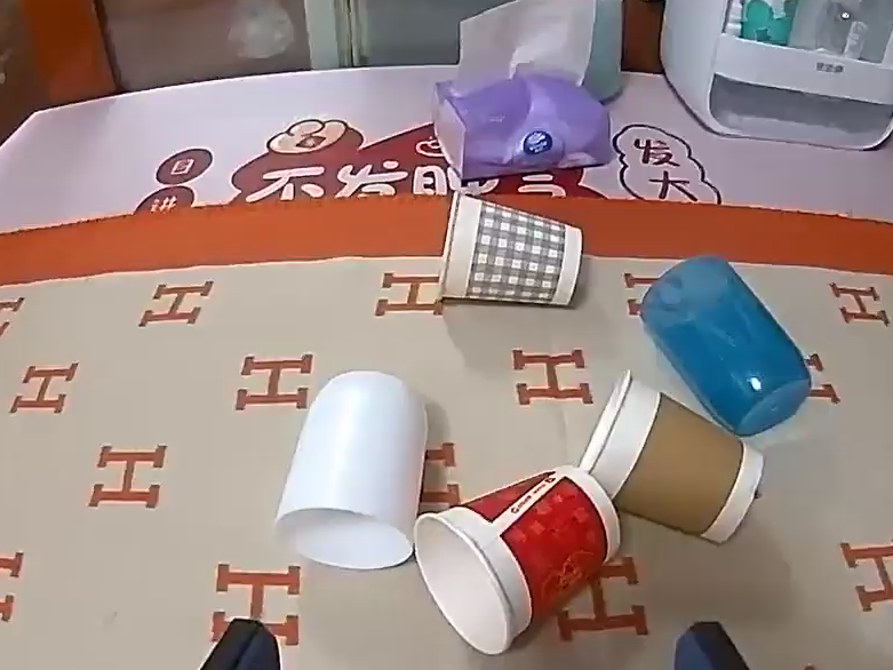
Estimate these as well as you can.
Which way would you flick the white cup at (355, 476), left or right from the camera's view, to widen its gap to the red paper cup at (500, 558)?
Answer: left
If a person has spotted the red paper cup at (500, 558), is looking rightward in the picture the right advice for finding the white cup at (355, 476)?
Answer: no
